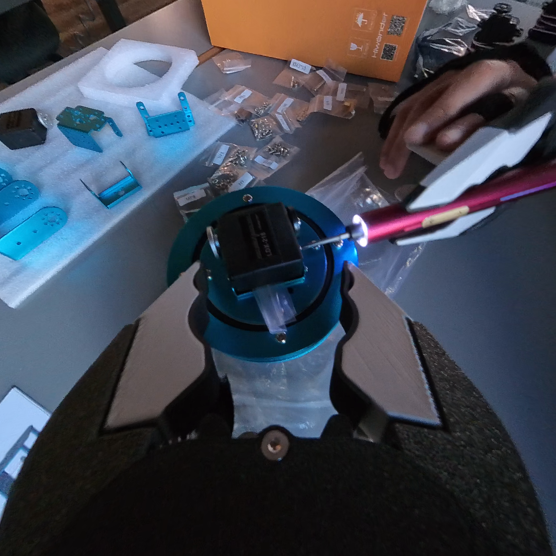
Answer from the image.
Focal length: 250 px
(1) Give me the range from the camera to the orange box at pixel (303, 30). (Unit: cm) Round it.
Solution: 33 cm.
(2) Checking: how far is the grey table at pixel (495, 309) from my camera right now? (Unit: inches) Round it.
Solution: 9 in.
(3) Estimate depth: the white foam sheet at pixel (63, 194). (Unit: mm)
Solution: 275 mm.
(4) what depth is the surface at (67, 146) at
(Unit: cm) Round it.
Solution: 30 cm.
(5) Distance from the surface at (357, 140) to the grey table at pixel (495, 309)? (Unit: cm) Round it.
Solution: 23 cm.
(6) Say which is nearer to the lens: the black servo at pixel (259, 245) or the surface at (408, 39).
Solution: The black servo at pixel (259, 245).
